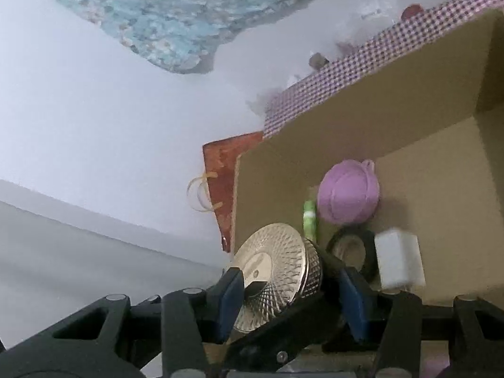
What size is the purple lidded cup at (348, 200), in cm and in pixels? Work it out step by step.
Real span ≈ 7.1 cm
Endpoints: (348, 159), (348, 225)
Span in the image = 225 - 159 = 66 px
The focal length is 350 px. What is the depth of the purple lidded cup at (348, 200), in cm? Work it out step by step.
Distance from the camera = focal length × real span / span in the image = 350 × 7.1 / 66 = 37.7 cm
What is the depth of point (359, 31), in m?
0.920
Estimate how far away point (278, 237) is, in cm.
14.9
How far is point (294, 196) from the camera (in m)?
0.418
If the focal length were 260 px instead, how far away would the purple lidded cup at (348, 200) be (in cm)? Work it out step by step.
Distance from the camera = focal length × real span / span in the image = 260 × 7.1 / 66 = 28.0 cm
